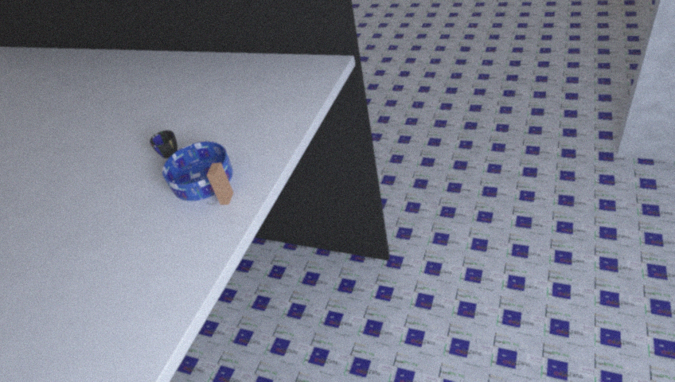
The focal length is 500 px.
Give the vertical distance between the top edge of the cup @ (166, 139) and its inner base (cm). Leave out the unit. 4.0
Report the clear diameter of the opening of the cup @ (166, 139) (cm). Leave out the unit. 5.4
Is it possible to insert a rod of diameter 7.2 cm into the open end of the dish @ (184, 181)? yes
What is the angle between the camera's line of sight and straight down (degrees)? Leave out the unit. 47
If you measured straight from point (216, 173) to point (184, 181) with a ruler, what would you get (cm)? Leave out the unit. 15.5
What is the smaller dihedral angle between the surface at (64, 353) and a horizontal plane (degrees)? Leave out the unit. 0
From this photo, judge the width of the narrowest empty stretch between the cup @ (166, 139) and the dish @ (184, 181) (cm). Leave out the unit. 5.1
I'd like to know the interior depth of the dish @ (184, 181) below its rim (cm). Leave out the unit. 4.2
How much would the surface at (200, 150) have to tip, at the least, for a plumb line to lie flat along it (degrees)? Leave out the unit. 2
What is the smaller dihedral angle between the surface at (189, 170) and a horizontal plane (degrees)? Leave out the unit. 0
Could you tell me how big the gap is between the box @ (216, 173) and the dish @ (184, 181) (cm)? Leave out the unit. 1.3
